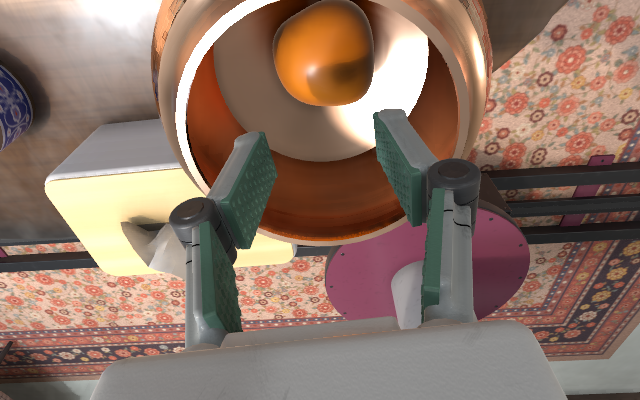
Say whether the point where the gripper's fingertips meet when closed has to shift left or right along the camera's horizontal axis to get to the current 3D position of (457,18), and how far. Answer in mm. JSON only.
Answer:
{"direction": "right", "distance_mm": 55}

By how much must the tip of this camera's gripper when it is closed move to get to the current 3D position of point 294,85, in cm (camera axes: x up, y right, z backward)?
(5.1, -1.7, -6.4)

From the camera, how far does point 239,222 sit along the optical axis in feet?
0.42

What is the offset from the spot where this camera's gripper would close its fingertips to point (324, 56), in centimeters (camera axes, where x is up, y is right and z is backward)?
(6.3, 0.1, -4.7)

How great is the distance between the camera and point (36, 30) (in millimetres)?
342

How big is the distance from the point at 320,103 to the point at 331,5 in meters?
0.06

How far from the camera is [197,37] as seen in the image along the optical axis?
14.2 centimetres

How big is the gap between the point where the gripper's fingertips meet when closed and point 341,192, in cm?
11.8

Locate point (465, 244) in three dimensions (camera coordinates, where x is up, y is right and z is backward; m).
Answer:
(-0.012, 0.040, -0.098)

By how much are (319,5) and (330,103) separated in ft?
0.18

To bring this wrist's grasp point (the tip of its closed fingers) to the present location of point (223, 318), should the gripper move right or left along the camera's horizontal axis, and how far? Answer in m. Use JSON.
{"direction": "left", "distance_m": 0.026}

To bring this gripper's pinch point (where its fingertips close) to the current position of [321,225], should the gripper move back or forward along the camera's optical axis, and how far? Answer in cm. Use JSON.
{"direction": "forward", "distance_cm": 8.4}

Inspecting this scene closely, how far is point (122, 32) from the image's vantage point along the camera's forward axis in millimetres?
344

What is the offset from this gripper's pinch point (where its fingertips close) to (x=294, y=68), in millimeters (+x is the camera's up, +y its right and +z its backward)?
(59, -16, -55)

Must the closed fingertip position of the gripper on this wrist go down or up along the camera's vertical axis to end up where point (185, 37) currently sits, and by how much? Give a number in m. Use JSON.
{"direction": "up", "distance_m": 0.048}

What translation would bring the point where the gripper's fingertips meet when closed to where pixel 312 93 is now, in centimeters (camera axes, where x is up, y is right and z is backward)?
(4.7, -0.6, -6.4)

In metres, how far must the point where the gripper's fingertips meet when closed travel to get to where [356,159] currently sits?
0.13

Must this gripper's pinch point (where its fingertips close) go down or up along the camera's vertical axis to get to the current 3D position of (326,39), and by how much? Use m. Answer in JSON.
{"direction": "up", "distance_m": 0.072}

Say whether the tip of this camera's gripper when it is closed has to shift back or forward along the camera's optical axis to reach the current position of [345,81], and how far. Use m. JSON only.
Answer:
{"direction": "forward", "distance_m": 0.058}

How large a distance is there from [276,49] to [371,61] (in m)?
0.06
